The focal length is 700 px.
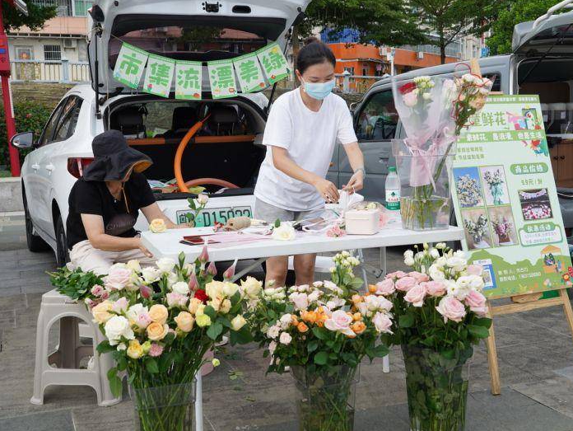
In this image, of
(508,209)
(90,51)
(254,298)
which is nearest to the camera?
(254,298)

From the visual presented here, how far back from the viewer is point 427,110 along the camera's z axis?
10.6 feet

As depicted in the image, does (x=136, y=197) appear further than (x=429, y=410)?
Yes

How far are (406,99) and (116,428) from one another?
2.03 meters

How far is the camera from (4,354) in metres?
4.33

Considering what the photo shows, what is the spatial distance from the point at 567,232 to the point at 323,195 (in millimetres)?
3155

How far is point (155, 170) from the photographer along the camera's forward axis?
20.6 feet

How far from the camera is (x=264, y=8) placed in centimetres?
488

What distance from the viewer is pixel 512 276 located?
3735 mm

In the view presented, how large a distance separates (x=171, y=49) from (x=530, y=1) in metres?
14.4

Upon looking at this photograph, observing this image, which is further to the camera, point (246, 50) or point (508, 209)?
point (246, 50)

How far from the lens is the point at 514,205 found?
3.82m

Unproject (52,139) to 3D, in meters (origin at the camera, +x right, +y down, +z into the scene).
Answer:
(-2.11, -0.68, 6.31)

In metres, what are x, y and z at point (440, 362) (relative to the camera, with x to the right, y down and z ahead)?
(0.63, 0.60, 2.89)

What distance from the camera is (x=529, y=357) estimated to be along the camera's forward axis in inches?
163

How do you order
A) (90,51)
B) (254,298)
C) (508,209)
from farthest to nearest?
1. (90,51)
2. (508,209)
3. (254,298)

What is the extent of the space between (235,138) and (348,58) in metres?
36.9

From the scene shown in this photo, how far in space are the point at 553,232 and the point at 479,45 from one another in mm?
52133

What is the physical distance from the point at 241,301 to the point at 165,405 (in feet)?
1.55

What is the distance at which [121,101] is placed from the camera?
5.38 metres

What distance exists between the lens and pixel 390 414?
3.37 m

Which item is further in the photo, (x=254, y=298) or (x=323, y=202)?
(x=323, y=202)

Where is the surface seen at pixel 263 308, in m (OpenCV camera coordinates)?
(-0.09, 0.37, 2.80)
